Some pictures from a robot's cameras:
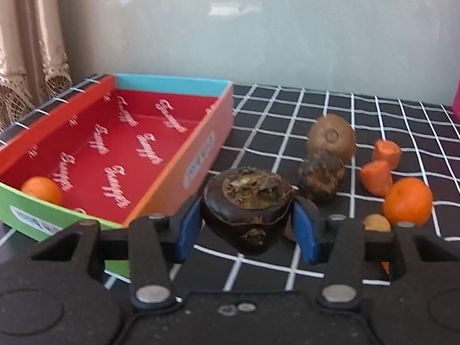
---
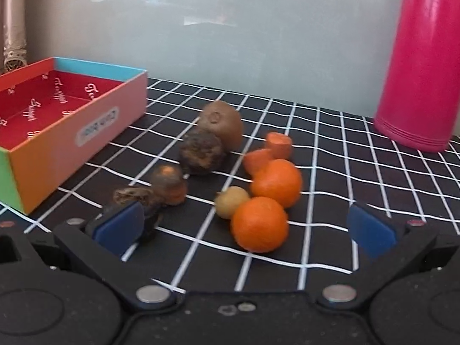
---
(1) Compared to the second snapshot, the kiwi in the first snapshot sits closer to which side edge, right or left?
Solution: Right
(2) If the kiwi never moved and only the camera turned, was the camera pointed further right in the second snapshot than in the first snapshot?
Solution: Yes
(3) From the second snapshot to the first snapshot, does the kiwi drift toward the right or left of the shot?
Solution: Right
